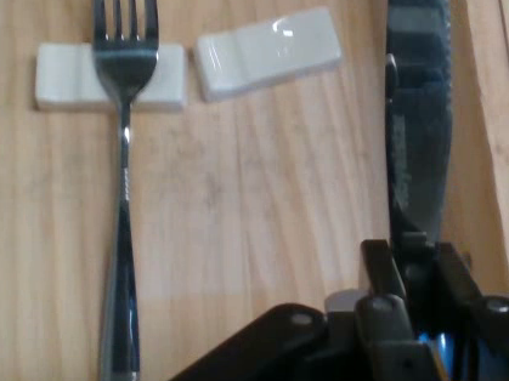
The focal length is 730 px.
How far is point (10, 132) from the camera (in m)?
0.377
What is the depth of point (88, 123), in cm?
38.1
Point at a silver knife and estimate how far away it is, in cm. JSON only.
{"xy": [417, 17], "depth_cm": 16.8}
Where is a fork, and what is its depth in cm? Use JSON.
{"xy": [125, 60], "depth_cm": 36.7}
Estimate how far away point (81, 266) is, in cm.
36.8
